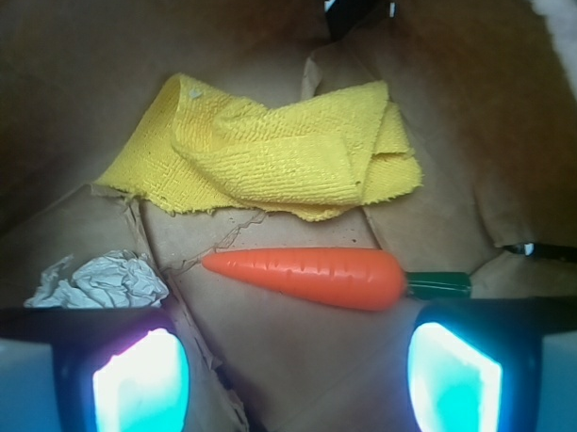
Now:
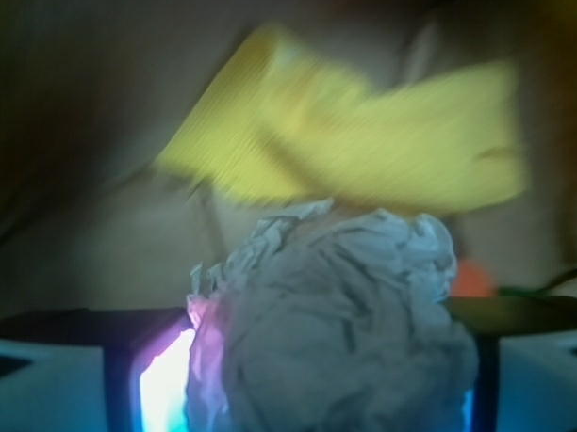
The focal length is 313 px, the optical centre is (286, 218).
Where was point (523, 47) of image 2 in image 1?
[406, 66]
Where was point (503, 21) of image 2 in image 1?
[387, 46]
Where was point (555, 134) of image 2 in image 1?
[445, 135]
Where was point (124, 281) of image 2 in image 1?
hidden
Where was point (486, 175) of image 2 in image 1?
[376, 172]
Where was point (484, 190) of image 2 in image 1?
[376, 184]
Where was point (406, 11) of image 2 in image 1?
[306, 47]
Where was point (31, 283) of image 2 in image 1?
out of view
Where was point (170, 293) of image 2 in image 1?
hidden
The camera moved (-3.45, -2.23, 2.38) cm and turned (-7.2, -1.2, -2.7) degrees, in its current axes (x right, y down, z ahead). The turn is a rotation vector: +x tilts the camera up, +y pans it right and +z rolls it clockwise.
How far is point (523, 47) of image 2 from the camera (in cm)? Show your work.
Match in image 1: (406, 66)
Lens distortion: too large to triangulate
Depth by eye ≈ 12.9 cm
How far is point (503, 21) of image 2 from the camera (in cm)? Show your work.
Match in image 1: (387, 46)
Lens distortion: too large to triangulate
Depth by eye ≈ 12.8 cm
